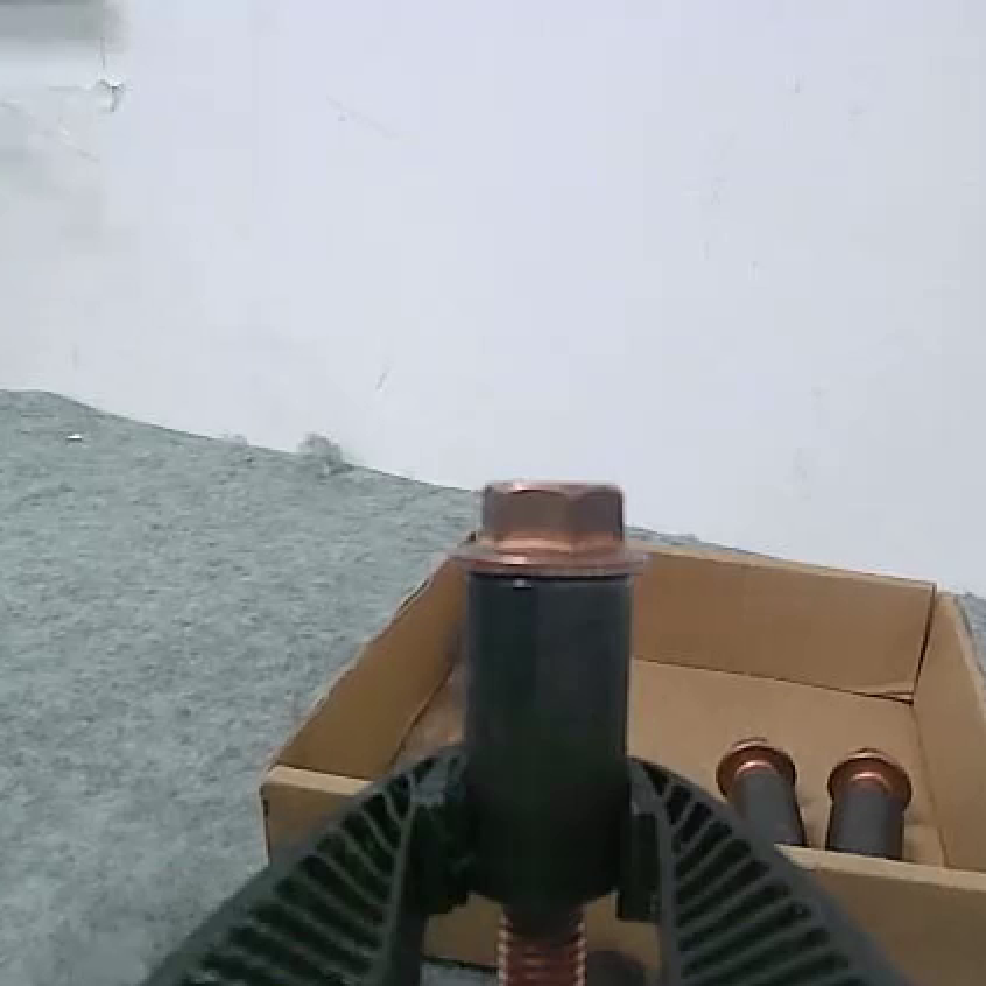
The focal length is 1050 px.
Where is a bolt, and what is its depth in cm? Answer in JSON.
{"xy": [548, 520], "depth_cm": 11.3}
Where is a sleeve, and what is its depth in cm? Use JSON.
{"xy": [544, 726], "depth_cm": 11.1}
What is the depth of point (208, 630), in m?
0.368
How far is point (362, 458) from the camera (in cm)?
55.2
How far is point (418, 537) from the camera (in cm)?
45.0
